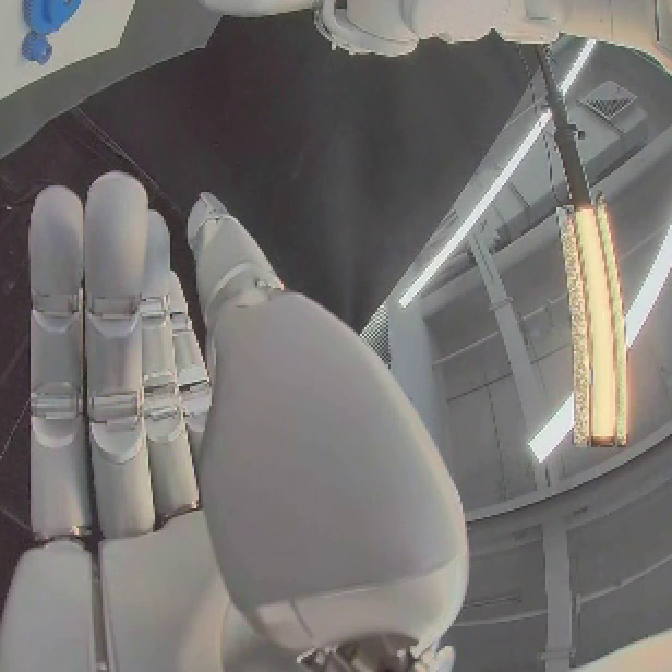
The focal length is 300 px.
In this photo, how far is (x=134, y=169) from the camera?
0.715 meters

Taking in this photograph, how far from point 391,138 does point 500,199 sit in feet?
7.877

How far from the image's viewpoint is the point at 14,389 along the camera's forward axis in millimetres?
378

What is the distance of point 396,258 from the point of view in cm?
141.4

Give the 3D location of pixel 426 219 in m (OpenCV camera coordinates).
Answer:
(0.440, -0.428, 1.348)

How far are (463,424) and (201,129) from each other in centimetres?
282.1

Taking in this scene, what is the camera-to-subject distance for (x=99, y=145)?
62.6 centimetres

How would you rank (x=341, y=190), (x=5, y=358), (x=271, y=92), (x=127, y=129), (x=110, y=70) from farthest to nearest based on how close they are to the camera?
(x=341, y=190), (x=271, y=92), (x=127, y=129), (x=5, y=358), (x=110, y=70)

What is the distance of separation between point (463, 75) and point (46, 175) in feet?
4.992

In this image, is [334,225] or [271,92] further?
[334,225]

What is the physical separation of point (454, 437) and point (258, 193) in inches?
99.93

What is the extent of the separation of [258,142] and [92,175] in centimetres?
56.2

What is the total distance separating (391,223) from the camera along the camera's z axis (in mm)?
1298

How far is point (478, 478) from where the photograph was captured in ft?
8.114

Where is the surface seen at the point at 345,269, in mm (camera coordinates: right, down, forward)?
(49, -242, 1352)

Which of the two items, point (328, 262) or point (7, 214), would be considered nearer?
point (7, 214)

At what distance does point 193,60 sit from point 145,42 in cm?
53.5

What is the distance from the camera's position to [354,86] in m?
0.926

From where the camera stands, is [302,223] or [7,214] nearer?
[7,214]

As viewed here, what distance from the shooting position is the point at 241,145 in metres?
0.896

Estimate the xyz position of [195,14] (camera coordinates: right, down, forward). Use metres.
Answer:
(-0.221, -0.483, 0.371)

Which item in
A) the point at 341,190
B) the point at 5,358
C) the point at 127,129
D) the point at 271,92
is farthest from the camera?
the point at 341,190

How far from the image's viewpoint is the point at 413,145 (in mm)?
1128
